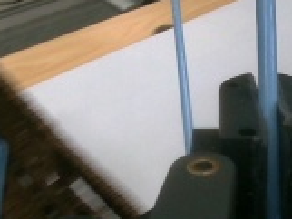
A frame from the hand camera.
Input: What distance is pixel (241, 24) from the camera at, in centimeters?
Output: Estimated at 57.9 cm.
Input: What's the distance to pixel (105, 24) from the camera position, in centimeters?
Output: 61.9 cm.
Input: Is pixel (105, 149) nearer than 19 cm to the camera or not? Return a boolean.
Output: False
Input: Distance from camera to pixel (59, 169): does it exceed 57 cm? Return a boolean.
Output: False
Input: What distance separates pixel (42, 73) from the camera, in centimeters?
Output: Close to 52.9 cm.
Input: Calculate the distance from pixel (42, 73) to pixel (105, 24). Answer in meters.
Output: I'd say 0.139 m.
